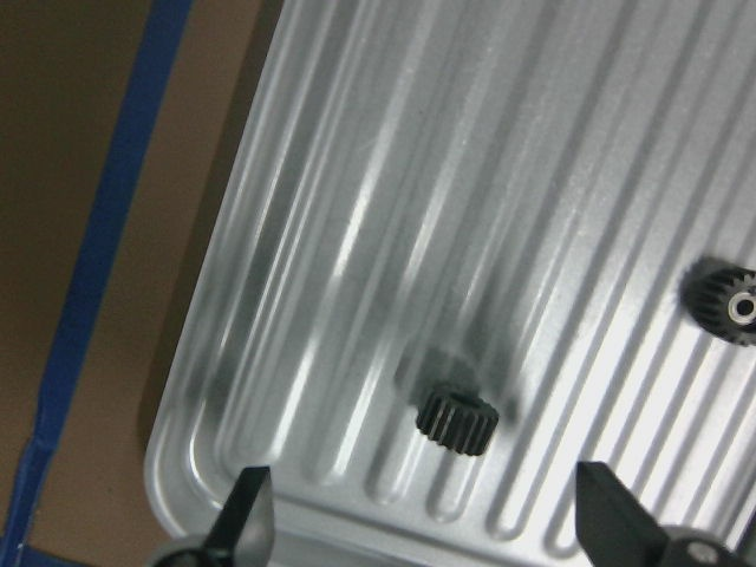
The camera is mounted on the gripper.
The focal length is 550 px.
the small black bearing gear at (721, 300) separation from fingertips - 99 mm.
